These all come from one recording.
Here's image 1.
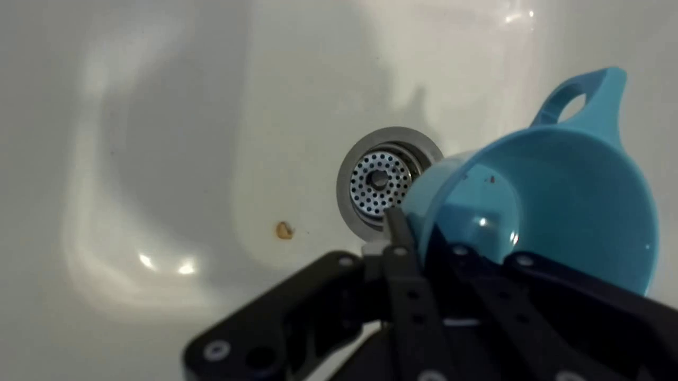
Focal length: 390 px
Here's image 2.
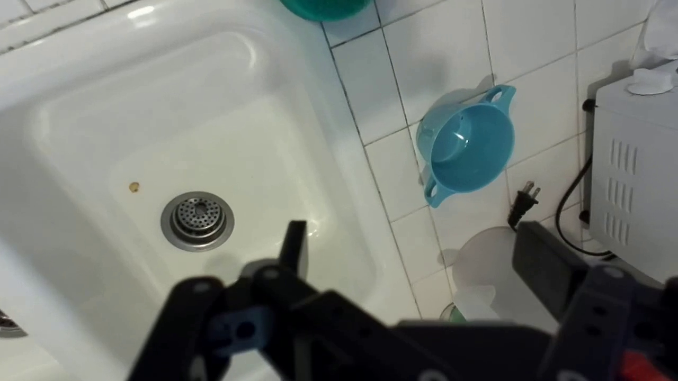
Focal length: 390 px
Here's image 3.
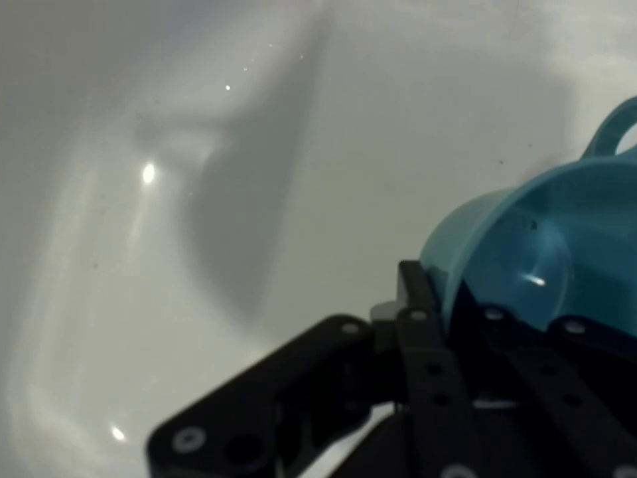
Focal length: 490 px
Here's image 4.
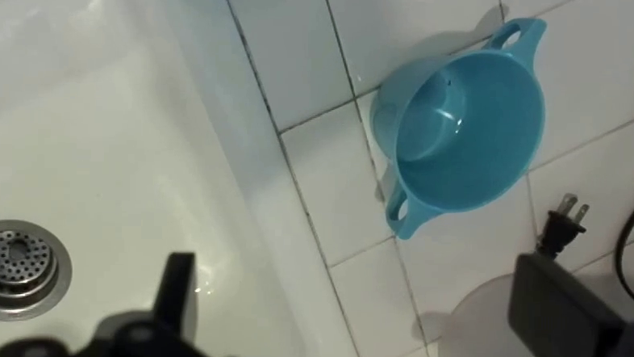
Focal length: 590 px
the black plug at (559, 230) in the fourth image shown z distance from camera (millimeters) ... 482
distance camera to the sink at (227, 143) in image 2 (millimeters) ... 589
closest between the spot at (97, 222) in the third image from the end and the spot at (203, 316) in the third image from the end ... spot at (203, 316) in the third image from the end
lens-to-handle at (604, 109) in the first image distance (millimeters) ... 144
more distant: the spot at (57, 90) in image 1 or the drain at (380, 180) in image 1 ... drain at (380, 180) in image 1
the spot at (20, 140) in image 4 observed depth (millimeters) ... 507
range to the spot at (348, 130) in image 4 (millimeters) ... 402
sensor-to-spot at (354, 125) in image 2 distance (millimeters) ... 423
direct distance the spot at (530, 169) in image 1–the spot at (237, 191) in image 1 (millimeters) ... 224
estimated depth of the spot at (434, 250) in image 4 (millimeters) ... 465
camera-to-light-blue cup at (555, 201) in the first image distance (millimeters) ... 178
